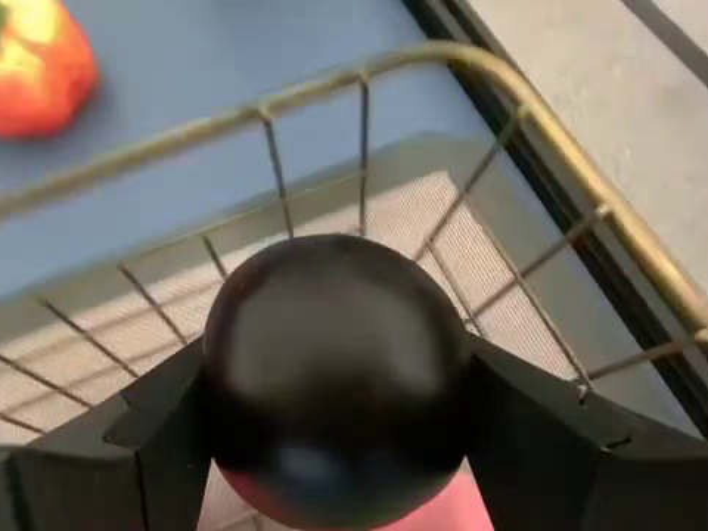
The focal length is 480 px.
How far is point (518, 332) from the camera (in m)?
0.207
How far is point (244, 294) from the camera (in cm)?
8.4
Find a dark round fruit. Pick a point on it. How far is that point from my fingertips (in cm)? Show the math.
Where the fingertips would meet: pixel (330, 348), depth ≈ 10.9 cm
Dark round fruit: pixel (335, 354), depth ≈ 7.5 cm
Forward = object depth − fingertip depth = 7.5 − 10.9 = -3.4 cm
Right of the fingertips ≈ -0.2 cm
Down from the fingertips ≈ -0.5 cm
Straight-line distance = √(forward² + right² + down²) = √((-3.4)² + (-0.2)² + (-0.5)²) = 3.4 cm
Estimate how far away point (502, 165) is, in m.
0.237
